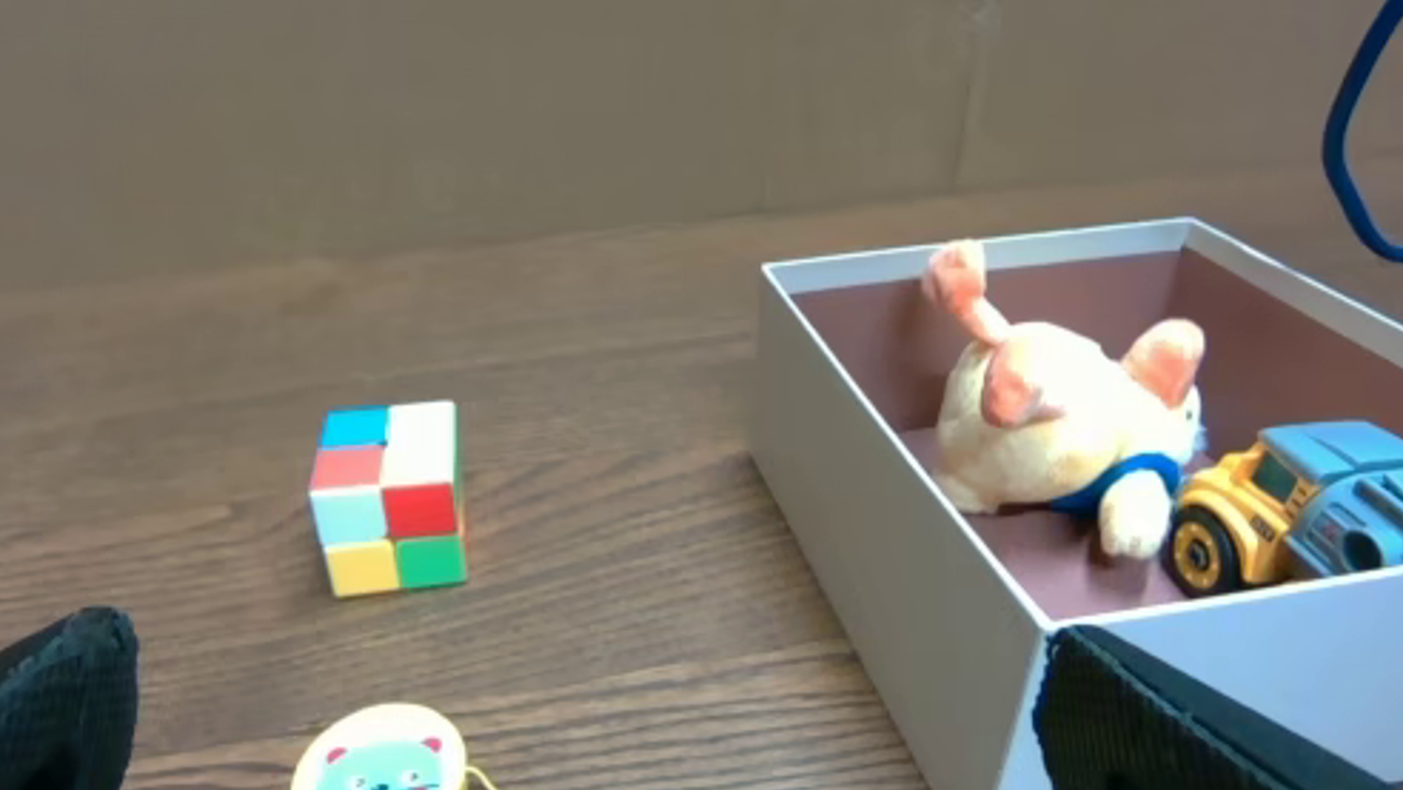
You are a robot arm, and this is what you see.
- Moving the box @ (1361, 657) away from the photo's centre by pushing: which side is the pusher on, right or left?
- left
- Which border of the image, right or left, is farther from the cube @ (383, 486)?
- right
